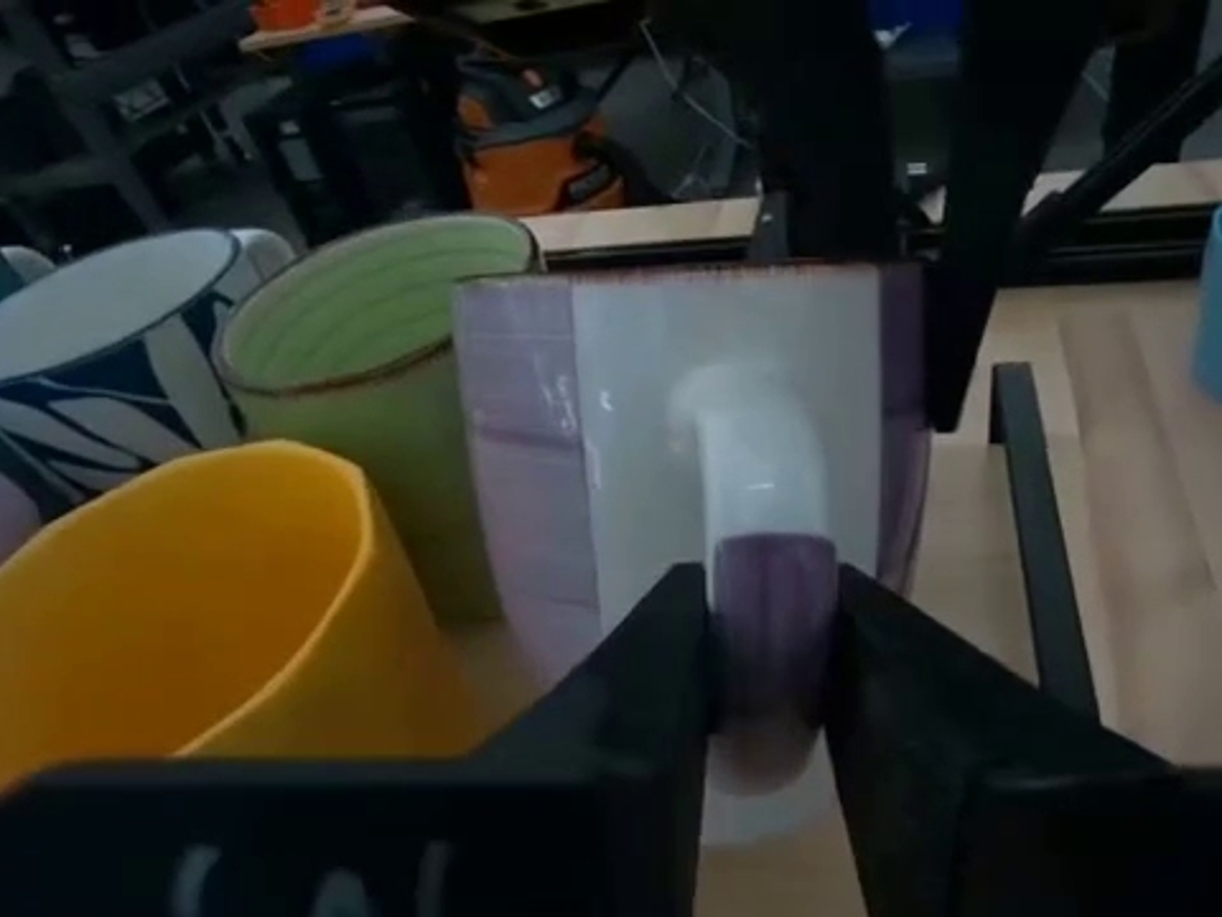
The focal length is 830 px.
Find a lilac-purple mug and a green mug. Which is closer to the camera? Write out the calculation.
Lilac-purple mug: at (696, 398), depth ≈ 11.1 cm
Green mug: at (332, 342), depth ≈ 23.0 cm
Comparison: 11.1 < 23.0
Closer: lilac-purple mug
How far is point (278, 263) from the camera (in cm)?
27.9
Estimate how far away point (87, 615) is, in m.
0.174
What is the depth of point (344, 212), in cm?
291.5
